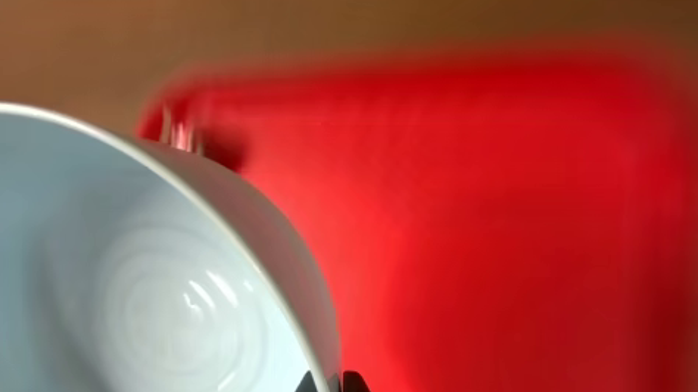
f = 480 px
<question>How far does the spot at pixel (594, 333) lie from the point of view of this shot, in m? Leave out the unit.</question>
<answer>0.205</answer>
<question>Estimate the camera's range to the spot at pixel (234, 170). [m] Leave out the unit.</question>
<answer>0.281</answer>
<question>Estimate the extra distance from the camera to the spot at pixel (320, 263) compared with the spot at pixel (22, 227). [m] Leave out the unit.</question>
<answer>0.133</answer>
